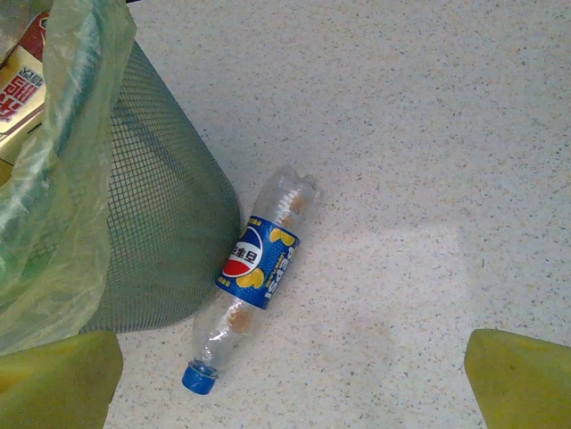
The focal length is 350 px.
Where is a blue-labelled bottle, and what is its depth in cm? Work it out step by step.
Position in the image: (288, 201)
Edge pixels: (190, 389), (303, 177)
Size in pixels = sqrt((303 - 190)^2 + (389 - 177)^2) = 240 px
Actual size ≈ 22.8 cm
Depth = focal length * actual size / size in pixels = 350 * 22.8 / 240 = 33.2 cm
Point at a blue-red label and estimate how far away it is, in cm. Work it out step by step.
Position in the image: (252, 273)
Edge pixels: (239, 297), (278, 225)
Size in pixels = sqrt((278 - 239)^2 + (297 - 225)^2) = 82 px
Actual size ≈ 7.5 cm
Depth = focal length * actual size / size in pixels = 350 * 7.5 / 82 = 32.0 cm
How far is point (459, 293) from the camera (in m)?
0.34
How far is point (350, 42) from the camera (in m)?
0.45
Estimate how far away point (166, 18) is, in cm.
52.5
